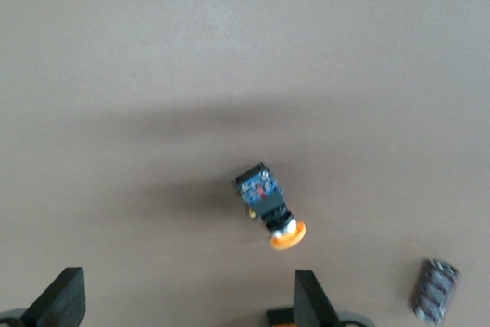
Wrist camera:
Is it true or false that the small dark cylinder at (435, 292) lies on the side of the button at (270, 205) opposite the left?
true
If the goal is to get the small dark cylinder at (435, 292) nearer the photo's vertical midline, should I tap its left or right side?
right
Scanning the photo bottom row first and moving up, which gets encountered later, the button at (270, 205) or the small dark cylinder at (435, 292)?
the button
